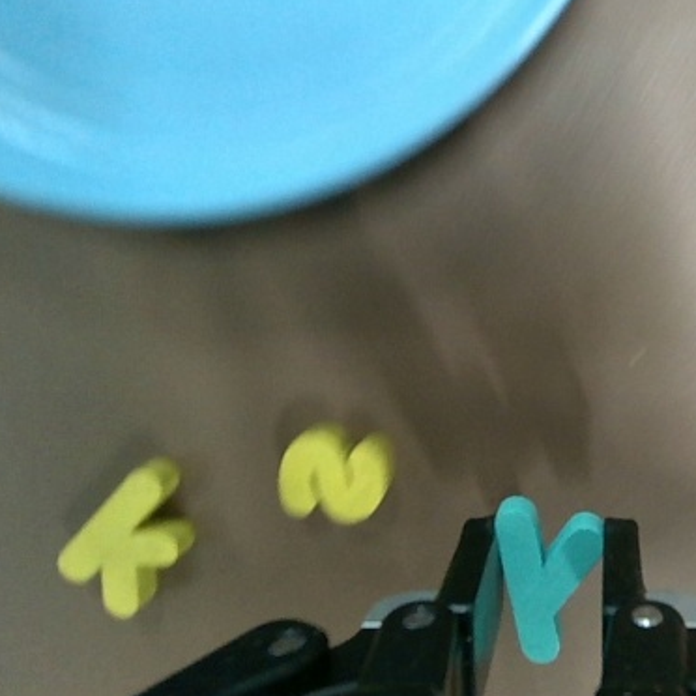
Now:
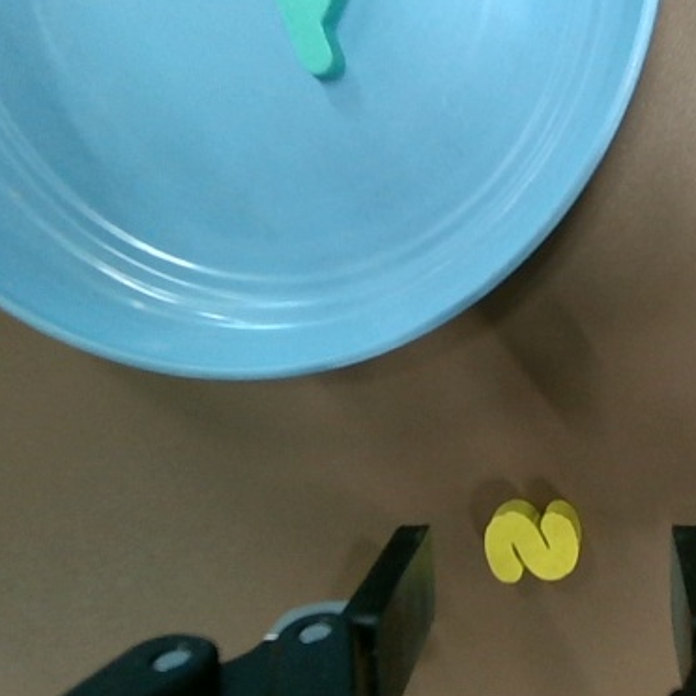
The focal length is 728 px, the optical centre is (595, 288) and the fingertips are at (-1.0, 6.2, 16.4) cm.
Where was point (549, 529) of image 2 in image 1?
[355, 467]
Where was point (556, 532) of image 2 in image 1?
[362, 471]
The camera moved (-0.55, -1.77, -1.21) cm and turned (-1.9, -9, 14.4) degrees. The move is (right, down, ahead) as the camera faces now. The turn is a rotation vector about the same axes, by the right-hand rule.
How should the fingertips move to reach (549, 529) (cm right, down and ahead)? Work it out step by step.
In image 1: (355, 467)
Lens distortion: small
Without the rotation = (355, 467) rotated by (1.9, 9, -14.4) degrees = (523, 474)
Parallax in y = 474 − 529 = -55 px
Pixels from centre = 474 − 288 = 186 px
Depth = (focal length × move down − pixels from centre × move ahead) ÷ parallax = (728 × (-1.77) − 186 × (-1.21)) ÷ (-55) = (-1288.56 − (-225.06)) ÷ (-55) = -1063.5 ÷ (-55) = 19.3 cm
Right of the camera = (x − centre x) × depth ÷ focal length = (549 − 595) × 19.3 ÷ 728 = -1.2 cm
Down from the camera = (y − centre y) × depth ÷ focal length = (529 − 288) × 19.3 ÷ 728 = 6.4 cm
From the fingertips = (right, down, depth) − fingertips = (-1.2, 6.4, 19.3) − (-1.0, 6.2, 16.4) = (-0.2, 0.2, 2.9) cm
Between the fingers? no
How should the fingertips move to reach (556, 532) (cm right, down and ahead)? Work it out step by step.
In image 1: (362, 471)
Lens distortion: small
Without the rotation = (362, 471) rotated by (1.9, 9, -14.4) degrees = (530, 476)
Parallax in y = 476 − 532 = -56 px
Pixels from centre = 476 − 288 = 188 px
Depth = (focal length × move down − pixels from centre × move ahead) ÷ parallax = (728 × (-1.77) − 188 × (-1.21)) ÷ (-56) = (-1288.56 − (-227.48)) ÷ (-56) = -1061.08 ÷ (-56) = 18.9 cm
Right of the camera = (x − centre x) × depth ÷ focal length = (556 − 595) × 18.9 ÷ 728 = -1.0 cm
Down from the camera = (y − centre y) × depth ÷ focal length = (532 − 288) × 18.9 ÷ 728 = 6.3 cm
From the fingertips = (right, down, depth) − fingertips = (-1.0, 6.3, 18.9) − (-1.0, 6.2, 16.4) = (0.0, 0.1, 2.5) cm
Between the fingers? no
